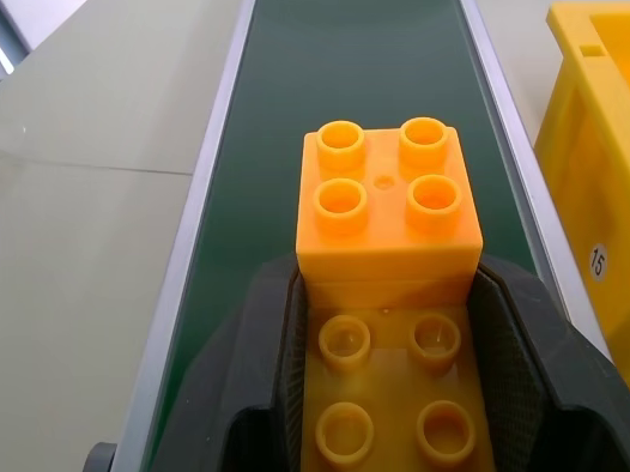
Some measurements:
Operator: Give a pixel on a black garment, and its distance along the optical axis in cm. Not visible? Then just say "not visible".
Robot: not visible
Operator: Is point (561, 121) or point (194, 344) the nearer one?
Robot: point (194, 344)
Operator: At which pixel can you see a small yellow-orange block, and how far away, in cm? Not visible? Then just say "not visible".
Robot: (387, 212), 8.5 centimeters
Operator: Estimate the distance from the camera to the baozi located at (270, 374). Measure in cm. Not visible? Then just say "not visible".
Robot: not visible
